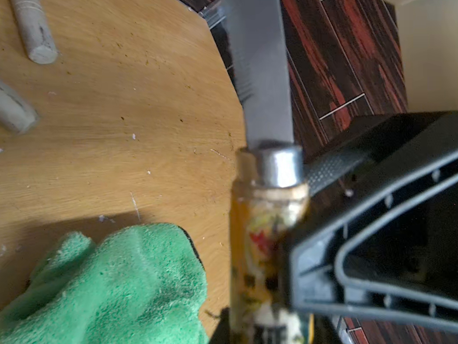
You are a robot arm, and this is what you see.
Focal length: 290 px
Q1. What forward advance puts the fingertips level with the bare wooden handle located at (39, 44)?
[1] 22 mm
[2] 48 mm
[3] 229 mm
[4] 105 mm
A1. [3] 229 mm

Q2. What left-right shift would put the TCP in line with the bare wooden handle located at (39, 44)?
[1] 216 mm left
[2] 216 mm right
A2. [1] 216 mm left

Q3. As seen by the hand camera, should the hand move up or down to line up on the bare wooden handle located at (39, 44)?
[1] up
[2] down
A3. [1] up

